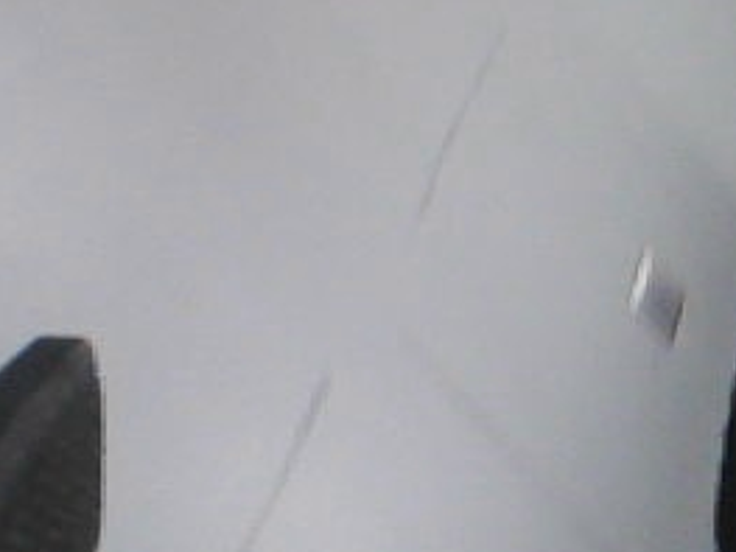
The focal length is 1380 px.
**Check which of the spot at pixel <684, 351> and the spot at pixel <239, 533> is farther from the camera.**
spot at pixel <684, 351>

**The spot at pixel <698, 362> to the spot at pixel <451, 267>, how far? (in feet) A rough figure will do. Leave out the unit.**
2

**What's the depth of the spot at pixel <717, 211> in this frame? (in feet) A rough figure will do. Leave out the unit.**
8

